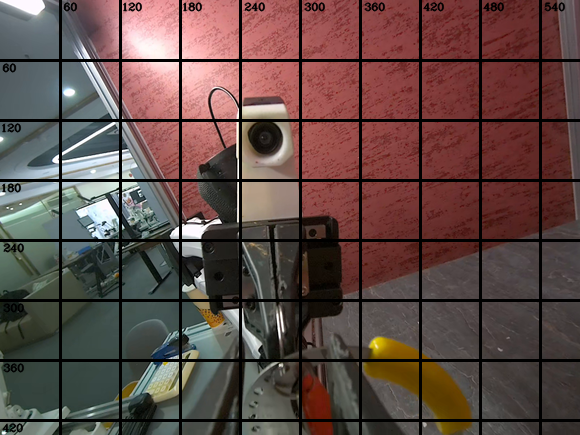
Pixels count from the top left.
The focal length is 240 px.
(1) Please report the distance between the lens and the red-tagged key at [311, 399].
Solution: 9.7 centimeters
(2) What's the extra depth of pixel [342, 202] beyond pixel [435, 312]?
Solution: 13.6 centimeters
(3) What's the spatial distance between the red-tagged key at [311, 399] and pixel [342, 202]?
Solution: 61.1 centimeters
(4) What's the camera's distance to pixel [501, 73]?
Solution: 56.4 centimeters
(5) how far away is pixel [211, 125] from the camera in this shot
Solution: 63.9 centimeters
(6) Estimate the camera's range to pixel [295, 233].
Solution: 15.8 centimeters
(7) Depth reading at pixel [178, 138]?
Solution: 65.5 centimeters
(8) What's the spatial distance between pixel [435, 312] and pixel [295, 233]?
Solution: 53.3 centimeters
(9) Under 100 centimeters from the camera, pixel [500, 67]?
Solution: yep
